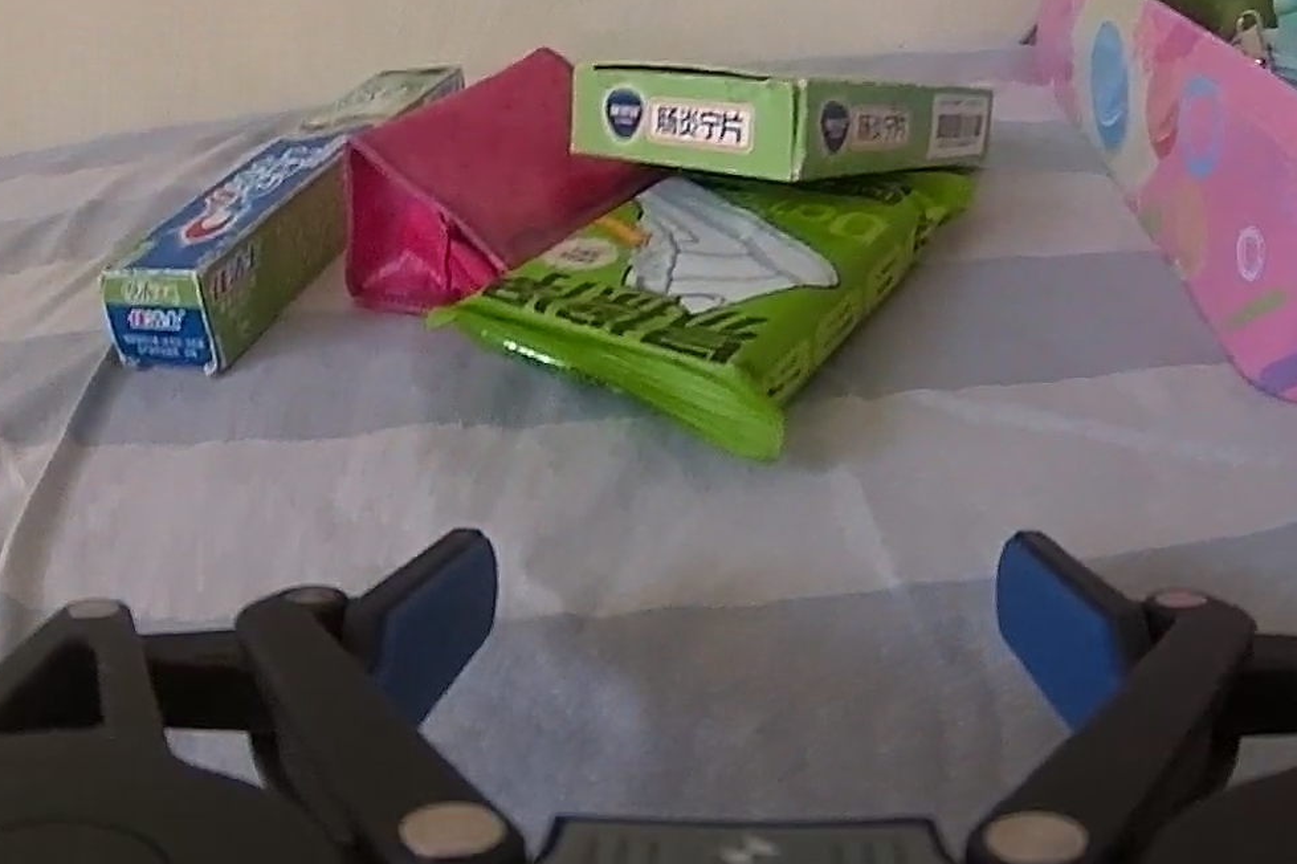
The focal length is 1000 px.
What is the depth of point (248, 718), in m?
0.086
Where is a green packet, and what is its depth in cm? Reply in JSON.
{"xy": [713, 298], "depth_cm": 20.6}
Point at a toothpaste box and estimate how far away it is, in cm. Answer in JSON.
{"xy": [236, 248], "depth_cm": 23.2}
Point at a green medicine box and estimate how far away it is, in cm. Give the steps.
Position in the image: (780, 119)
Edge pixels: (777, 181), (784, 74)
Span in pixels = √((784 - 777)² + (181 - 74)²) = 107 px
Physical span ≈ 2.5 cm
Depth = focal length × physical span / span in pixels = 1000 × 2.5 / 107 = 23.4 cm
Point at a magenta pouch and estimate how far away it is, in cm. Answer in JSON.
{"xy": [461, 195], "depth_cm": 23.7}
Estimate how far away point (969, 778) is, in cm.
13.0
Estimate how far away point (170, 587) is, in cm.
16.6
